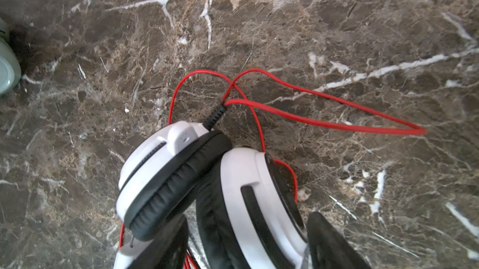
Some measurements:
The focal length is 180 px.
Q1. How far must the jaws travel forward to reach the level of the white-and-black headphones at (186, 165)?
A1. 3.3 cm.

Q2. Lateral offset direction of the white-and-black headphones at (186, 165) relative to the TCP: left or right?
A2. Left.

